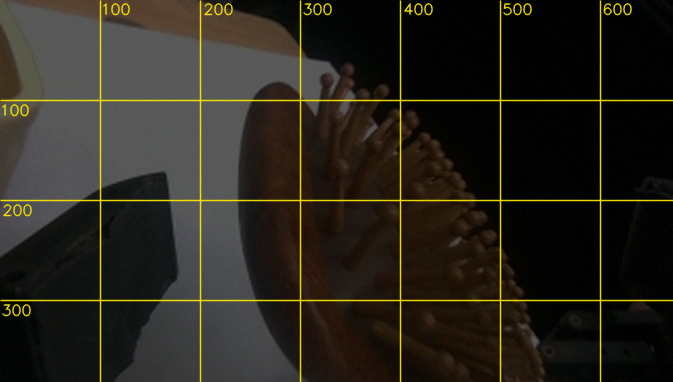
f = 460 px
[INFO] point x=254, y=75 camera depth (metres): 0.44
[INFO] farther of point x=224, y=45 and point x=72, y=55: point x=224, y=45
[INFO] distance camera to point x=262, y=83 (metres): 0.44
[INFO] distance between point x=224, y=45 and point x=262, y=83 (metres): 0.05
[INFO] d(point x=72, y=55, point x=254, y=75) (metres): 0.16
